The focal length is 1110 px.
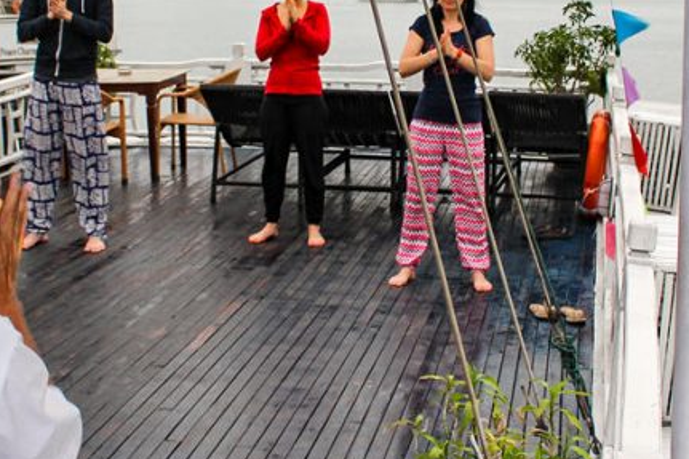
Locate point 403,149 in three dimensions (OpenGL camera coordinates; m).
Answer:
(0.38, 0.52, -7.16)

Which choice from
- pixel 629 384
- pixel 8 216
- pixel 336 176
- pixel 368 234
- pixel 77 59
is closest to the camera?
pixel 8 216

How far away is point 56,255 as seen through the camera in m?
6.32

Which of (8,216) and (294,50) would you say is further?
(294,50)

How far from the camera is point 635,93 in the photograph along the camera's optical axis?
4331 millimetres

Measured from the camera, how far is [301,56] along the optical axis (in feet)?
20.0

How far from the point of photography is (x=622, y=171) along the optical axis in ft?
15.0

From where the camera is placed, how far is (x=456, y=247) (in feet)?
21.8

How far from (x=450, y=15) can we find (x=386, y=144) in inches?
91.5

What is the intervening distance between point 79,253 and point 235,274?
0.98 m

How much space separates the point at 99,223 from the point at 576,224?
2.96 metres

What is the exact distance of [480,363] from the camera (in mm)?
4785

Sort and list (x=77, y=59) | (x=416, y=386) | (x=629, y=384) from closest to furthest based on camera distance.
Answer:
1. (x=629, y=384)
2. (x=416, y=386)
3. (x=77, y=59)

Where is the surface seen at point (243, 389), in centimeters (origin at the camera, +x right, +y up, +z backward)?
(-41, -64, -458)

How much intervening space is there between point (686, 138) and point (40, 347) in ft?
10.6

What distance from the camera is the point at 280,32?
5949mm

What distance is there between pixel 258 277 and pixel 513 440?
3316mm

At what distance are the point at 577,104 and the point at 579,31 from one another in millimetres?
2163

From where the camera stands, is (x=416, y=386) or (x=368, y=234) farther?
(x=368, y=234)

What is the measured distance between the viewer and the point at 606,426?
3.66 m

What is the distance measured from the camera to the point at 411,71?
17.6ft

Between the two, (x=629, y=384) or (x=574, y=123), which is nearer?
(x=629, y=384)

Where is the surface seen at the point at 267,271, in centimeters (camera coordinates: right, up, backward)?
(-42, -22, -613)
